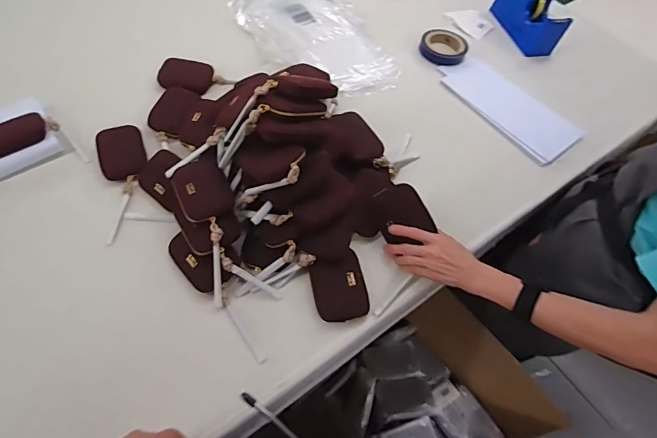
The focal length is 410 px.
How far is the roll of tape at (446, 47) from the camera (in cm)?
102.2
